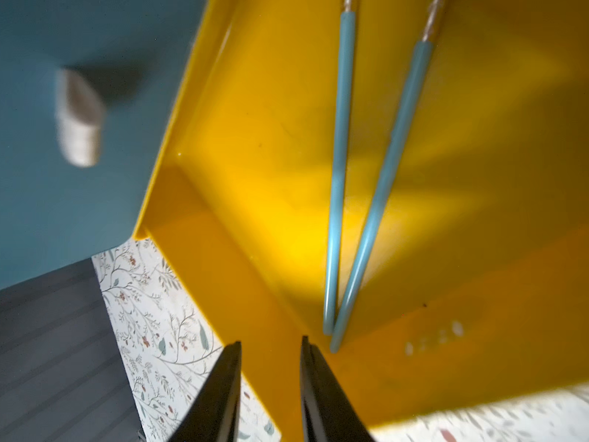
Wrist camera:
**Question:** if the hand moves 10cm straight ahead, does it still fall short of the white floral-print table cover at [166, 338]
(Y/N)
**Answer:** Y

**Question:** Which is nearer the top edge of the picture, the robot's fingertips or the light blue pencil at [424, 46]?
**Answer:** the light blue pencil at [424, 46]

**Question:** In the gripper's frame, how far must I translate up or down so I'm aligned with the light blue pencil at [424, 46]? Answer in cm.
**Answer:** 10.1cm up

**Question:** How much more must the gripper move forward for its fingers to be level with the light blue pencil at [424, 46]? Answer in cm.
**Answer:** approximately 6.1cm

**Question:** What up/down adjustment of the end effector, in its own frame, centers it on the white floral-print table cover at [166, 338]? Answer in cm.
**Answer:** 19.5cm down

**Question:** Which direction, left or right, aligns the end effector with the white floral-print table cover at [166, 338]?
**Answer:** left

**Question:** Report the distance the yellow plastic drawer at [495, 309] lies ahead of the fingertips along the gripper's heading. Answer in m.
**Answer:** approximately 0.007m

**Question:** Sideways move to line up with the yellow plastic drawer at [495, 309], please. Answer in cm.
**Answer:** 8.4cm right

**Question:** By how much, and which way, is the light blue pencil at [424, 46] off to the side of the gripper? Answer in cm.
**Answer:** 6.3cm right

